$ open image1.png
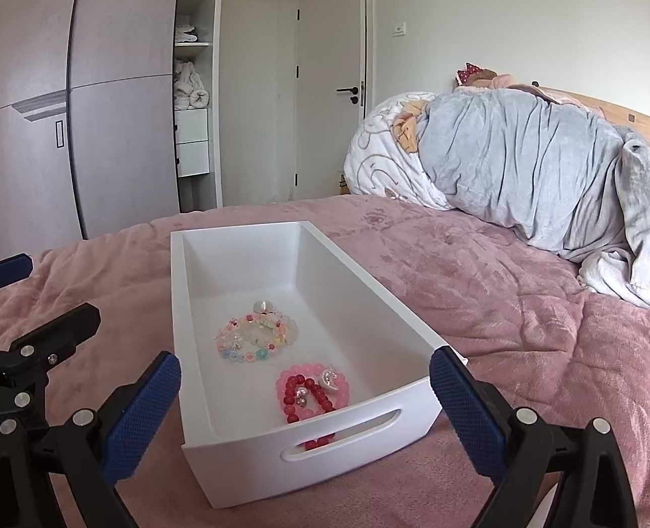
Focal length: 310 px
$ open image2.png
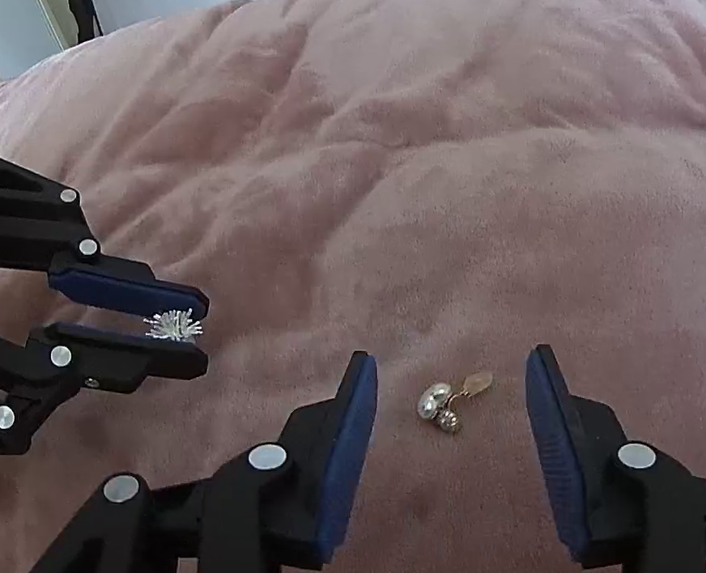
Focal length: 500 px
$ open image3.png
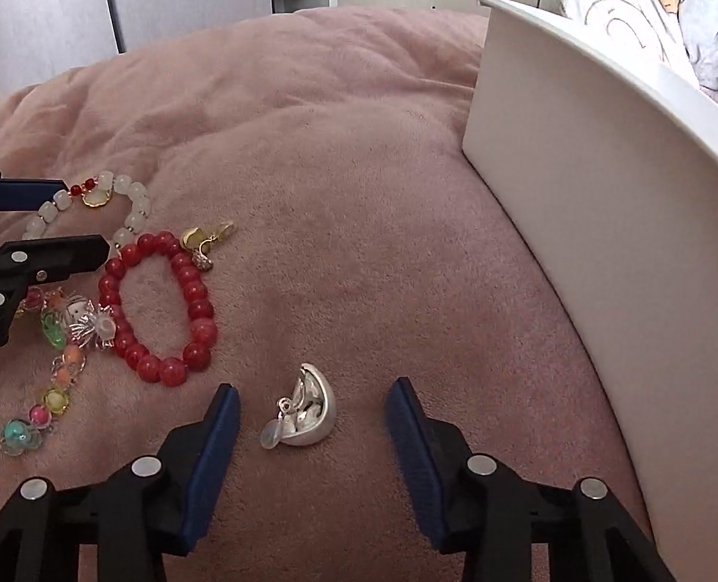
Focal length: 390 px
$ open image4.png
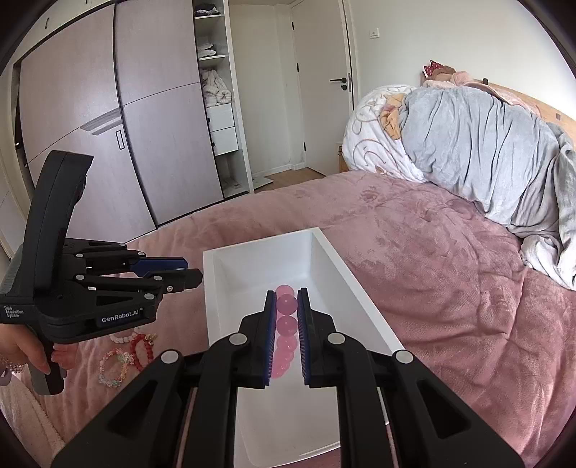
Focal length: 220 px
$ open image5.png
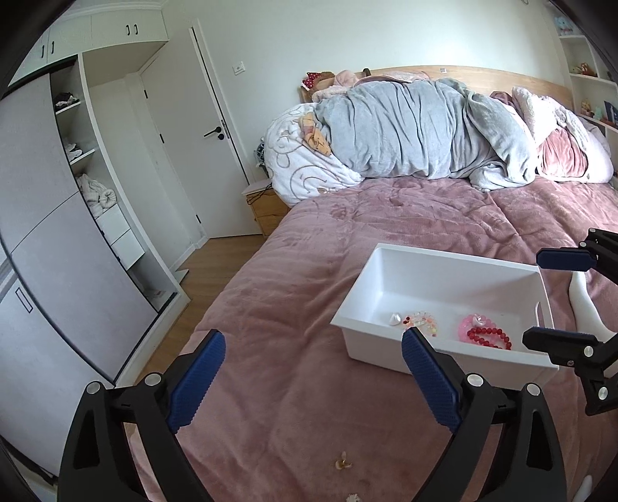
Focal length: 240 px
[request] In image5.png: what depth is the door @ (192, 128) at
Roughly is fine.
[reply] 61 inches.
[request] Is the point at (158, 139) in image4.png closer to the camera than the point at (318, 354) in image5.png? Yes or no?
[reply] No.
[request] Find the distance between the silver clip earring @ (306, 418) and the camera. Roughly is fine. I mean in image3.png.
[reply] 4 inches.
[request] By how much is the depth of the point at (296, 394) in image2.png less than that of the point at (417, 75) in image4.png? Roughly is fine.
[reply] 29 inches.
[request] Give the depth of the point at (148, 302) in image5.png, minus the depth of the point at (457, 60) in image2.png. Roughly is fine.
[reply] 40 inches.
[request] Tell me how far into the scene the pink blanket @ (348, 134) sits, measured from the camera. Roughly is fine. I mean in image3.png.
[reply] 8 inches.
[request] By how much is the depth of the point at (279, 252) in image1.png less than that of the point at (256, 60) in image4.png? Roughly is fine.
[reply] 50 inches.
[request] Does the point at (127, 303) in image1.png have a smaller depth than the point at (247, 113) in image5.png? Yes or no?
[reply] Yes.
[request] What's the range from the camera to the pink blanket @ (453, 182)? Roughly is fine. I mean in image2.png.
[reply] 9 inches.
